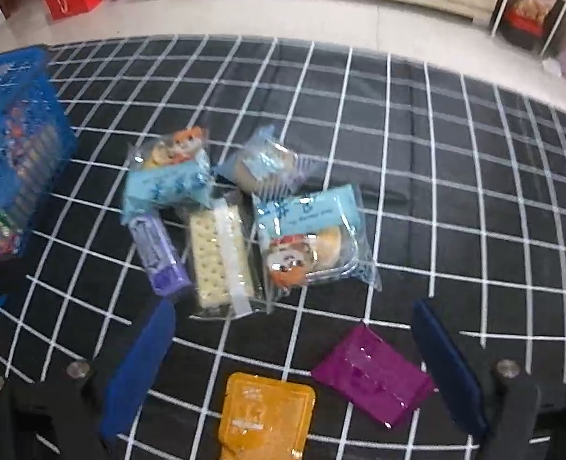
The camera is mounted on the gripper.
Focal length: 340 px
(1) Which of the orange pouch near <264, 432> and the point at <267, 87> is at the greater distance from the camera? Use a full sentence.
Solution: Comparing how far the orange pouch near <264, 432> and the point at <267, 87> are from the camera, the farther is the point at <267, 87>.
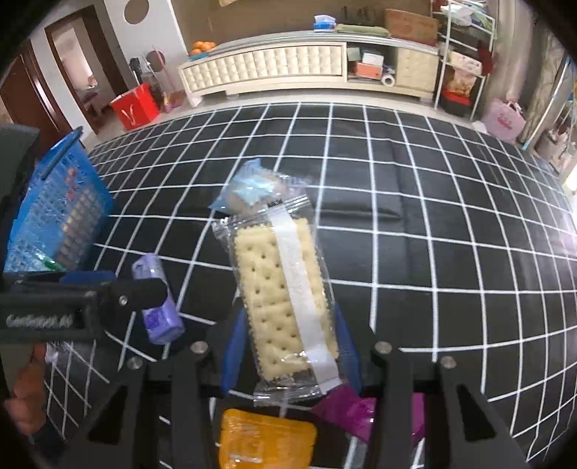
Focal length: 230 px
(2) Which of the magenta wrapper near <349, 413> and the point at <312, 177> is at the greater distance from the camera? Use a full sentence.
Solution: Comparing how far the magenta wrapper near <349, 413> and the point at <312, 177> are from the camera, the farther is the point at <312, 177>.
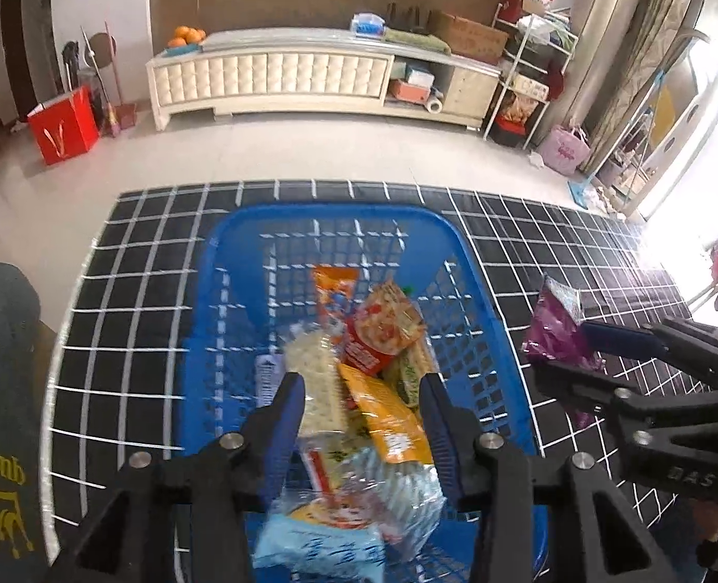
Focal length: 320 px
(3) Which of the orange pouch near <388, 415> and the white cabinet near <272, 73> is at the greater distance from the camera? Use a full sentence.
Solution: Comparing how far the orange pouch near <388, 415> and the white cabinet near <272, 73> are from the camera, the farther is the white cabinet.
